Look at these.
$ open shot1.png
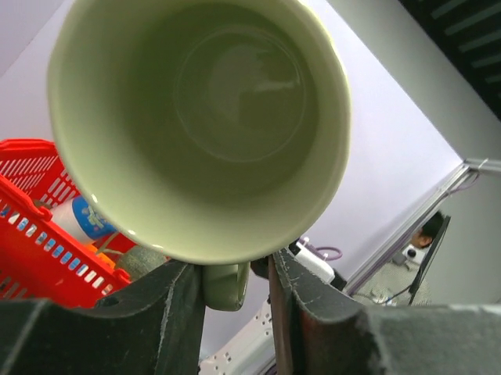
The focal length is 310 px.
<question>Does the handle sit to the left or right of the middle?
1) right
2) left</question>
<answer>2</answer>
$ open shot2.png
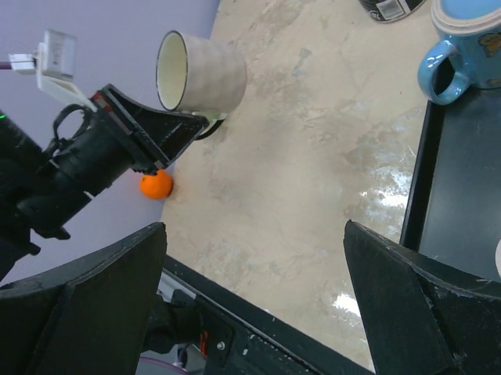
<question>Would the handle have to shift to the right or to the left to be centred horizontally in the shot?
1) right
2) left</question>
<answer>2</answer>
